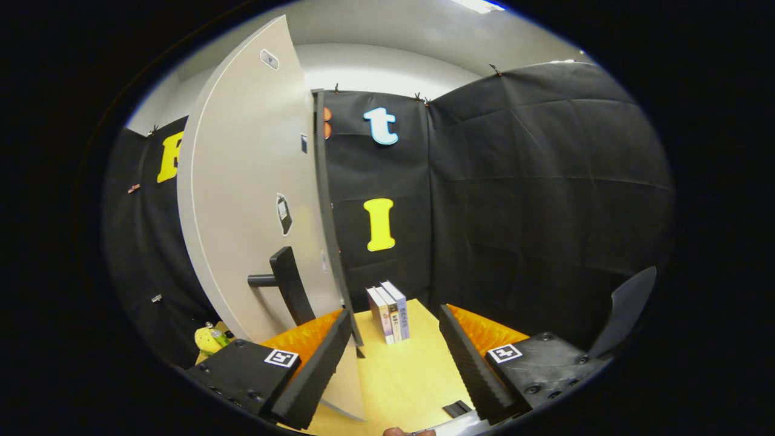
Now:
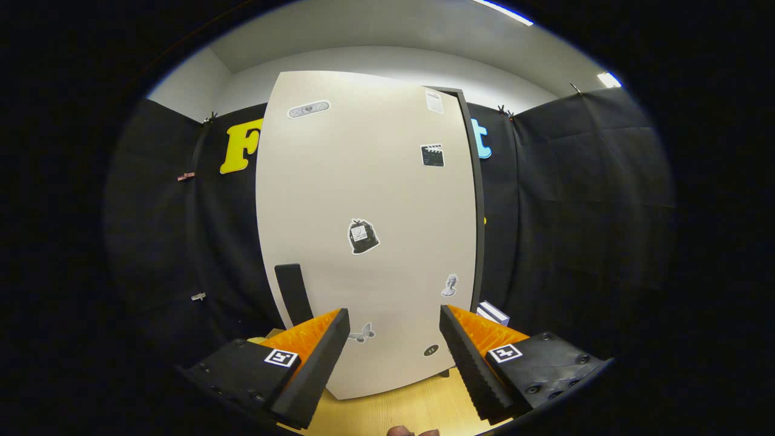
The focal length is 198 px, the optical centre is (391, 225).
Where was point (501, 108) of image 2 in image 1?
[417, 95]
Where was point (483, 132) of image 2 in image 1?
[391, 119]
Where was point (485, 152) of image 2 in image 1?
[390, 138]
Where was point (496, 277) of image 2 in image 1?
[411, 258]
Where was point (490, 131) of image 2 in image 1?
[399, 118]
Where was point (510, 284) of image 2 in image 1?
[431, 266]
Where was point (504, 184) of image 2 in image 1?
[411, 169]
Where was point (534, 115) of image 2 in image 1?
[448, 99]
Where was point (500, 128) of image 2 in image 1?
[412, 115]
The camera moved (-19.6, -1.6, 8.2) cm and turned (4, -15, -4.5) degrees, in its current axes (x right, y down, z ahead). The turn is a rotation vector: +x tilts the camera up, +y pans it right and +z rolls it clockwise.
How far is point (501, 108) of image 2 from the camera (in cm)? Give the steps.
In image 1: (417, 95)
Lens distortion: too large to triangulate
Depth ≈ 87.0 cm
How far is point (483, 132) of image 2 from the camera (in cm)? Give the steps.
In image 1: (391, 119)
Lens distortion: too large to triangulate
Depth ≈ 86.4 cm
